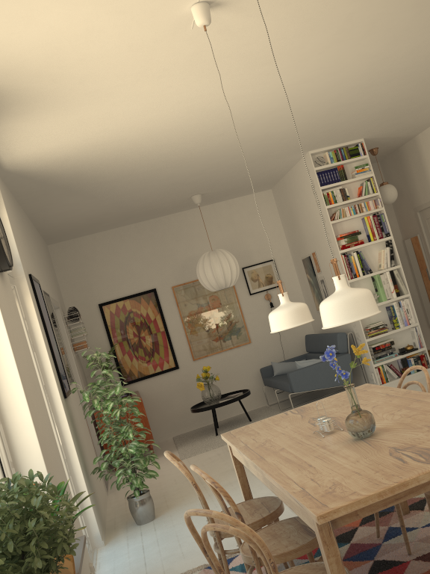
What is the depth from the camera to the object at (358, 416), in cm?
262.1
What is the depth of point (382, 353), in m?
7.77
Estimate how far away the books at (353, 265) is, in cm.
779.1
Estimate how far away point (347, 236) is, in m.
7.82
